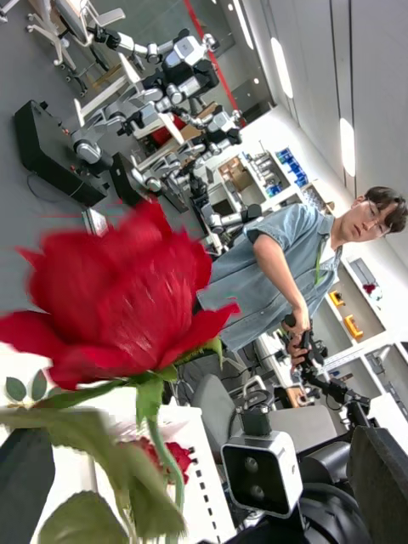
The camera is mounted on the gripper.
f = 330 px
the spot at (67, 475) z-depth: 2 feet
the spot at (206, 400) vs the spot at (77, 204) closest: the spot at (206, 400)
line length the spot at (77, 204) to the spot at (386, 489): 10 feet
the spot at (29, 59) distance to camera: 11 feet
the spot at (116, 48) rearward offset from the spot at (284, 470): 7 feet
